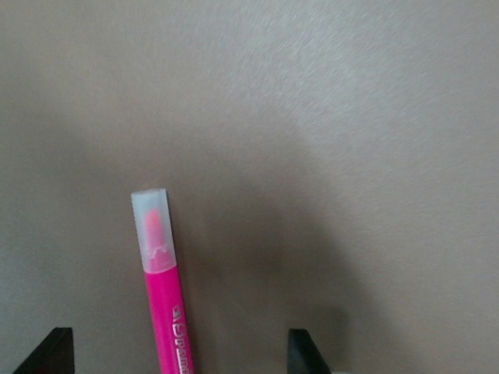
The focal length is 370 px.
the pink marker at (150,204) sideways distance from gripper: Left: 0.014m
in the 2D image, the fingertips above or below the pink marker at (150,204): Below
